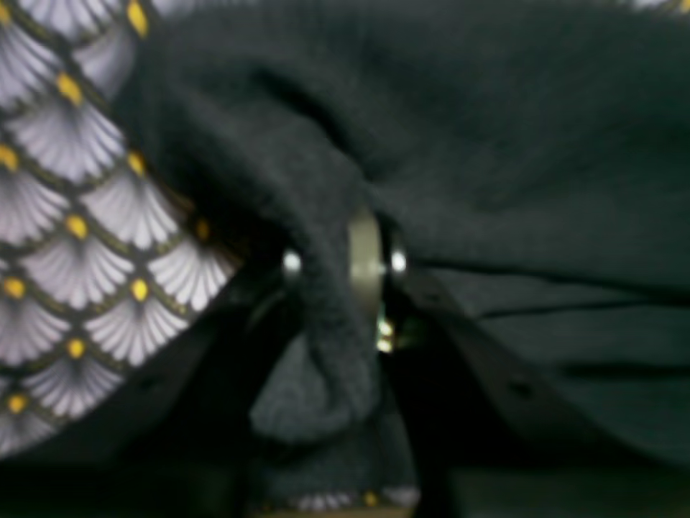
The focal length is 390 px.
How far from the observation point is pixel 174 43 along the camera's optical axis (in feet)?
0.369

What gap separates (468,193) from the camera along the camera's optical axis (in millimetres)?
127

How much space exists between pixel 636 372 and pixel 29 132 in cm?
21.0

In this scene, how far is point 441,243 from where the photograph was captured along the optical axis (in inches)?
4.81

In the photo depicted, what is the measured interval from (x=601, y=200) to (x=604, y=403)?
0.068 m

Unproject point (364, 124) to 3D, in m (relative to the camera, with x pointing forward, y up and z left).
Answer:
(0.121, 0.041, -0.006)

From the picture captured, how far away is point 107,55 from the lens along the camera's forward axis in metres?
0.115

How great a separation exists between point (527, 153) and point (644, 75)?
0.136 ft

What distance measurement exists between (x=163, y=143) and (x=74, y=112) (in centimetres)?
3.3

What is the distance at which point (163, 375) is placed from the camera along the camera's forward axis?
2.51 inches

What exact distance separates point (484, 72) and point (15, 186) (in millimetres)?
151

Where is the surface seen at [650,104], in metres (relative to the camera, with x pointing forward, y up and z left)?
(0.124, 0.048, -0.095)

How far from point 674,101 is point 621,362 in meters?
0.084

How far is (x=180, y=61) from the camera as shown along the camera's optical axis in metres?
0.111

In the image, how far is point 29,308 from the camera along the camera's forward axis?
127 millimetres

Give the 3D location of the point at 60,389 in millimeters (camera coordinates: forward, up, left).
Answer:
(132, -46, 100)

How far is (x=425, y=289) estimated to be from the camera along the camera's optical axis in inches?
3.70

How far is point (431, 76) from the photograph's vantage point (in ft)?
0.392
